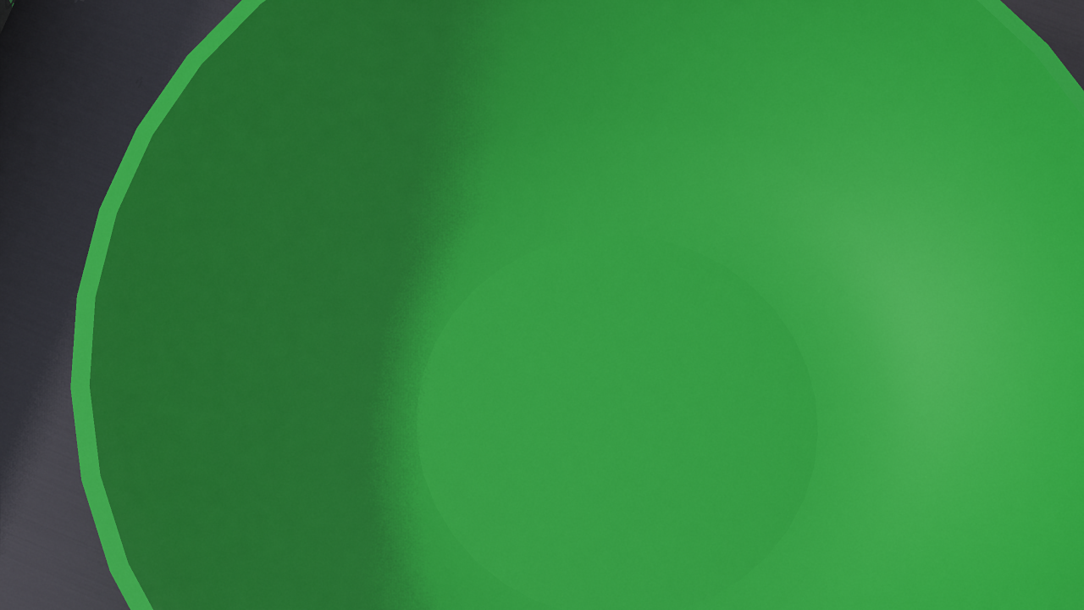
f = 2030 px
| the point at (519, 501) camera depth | 363 mm |
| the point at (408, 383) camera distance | 371 mm |
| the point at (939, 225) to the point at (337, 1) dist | 116 mm |
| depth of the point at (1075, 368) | 345 mm |
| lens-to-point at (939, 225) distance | 367 mm |
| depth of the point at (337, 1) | 359 mm |
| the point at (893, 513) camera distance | 359 mm |
